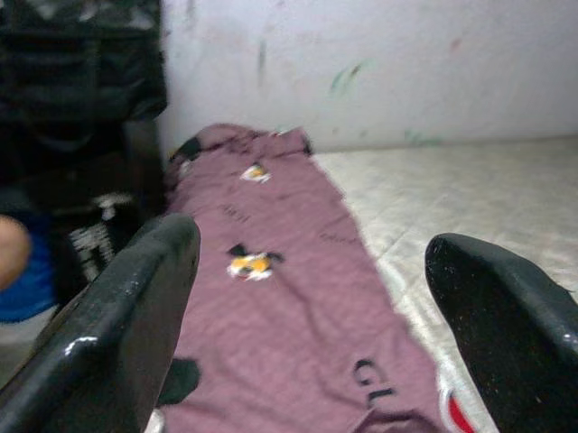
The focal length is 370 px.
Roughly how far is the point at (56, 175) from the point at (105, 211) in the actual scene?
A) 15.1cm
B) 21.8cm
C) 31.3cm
A

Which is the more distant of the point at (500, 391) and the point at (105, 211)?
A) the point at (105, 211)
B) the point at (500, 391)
A

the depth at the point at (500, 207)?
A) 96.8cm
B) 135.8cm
A

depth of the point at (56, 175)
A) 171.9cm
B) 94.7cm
B

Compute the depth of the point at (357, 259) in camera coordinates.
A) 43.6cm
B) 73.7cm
B

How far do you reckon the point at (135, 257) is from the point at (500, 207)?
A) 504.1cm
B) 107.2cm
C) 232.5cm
B

